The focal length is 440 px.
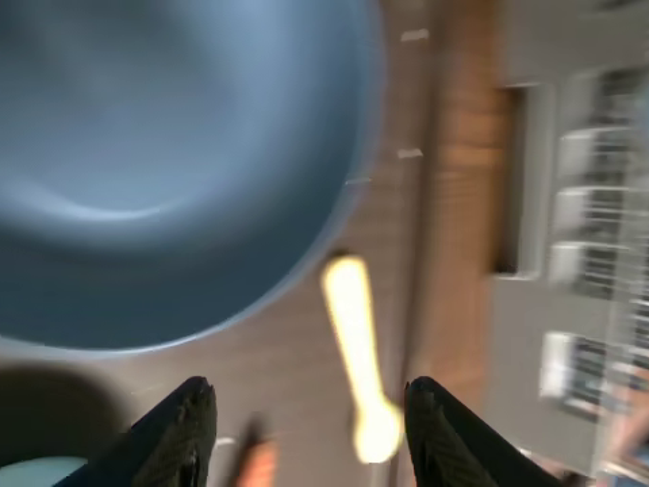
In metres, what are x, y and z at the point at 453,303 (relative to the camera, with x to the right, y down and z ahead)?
(0.102, 0.048, 0.353)

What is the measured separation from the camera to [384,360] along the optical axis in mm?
308

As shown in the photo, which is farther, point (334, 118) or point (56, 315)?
point (334, 118)

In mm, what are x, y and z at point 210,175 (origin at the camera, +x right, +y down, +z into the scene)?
(-55, -33, 208)

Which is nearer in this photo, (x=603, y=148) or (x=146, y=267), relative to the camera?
(x=146, y=267)

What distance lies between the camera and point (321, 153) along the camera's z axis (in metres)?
0.206

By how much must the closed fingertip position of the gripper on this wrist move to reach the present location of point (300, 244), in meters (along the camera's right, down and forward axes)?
(-0.006, -0.034, 0.098)

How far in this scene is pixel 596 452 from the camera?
33.3 cm

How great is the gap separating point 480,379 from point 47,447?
0.335 m

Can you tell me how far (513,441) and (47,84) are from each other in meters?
0.416

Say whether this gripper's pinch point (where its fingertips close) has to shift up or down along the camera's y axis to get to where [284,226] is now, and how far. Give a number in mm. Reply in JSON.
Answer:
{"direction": "up", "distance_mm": 42}

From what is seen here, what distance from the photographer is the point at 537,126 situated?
327 millimetres

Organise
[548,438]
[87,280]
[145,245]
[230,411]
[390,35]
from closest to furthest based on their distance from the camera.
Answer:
[87,280]
[145,245]
[230,411]
[390,35]
[548,438]

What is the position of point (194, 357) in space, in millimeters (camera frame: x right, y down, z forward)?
(-66, 57, 218)

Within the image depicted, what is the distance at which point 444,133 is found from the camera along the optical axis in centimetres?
31.6

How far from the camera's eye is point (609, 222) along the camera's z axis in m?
0.307

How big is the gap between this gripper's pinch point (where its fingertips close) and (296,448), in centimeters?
19.7

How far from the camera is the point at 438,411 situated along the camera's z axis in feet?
0.252

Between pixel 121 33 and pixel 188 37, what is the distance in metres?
0.029

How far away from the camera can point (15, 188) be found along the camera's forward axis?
0.524 feet

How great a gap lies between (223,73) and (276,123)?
0.033 m

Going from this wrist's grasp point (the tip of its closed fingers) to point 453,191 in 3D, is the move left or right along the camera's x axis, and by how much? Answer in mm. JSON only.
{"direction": "right", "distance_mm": 101}

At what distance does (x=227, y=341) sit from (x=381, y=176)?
0.138m

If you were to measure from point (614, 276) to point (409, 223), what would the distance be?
5.80 inches

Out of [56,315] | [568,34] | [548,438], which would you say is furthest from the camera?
[548,438]

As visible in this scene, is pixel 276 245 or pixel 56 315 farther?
pixel 276 245

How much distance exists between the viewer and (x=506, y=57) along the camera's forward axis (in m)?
0.336
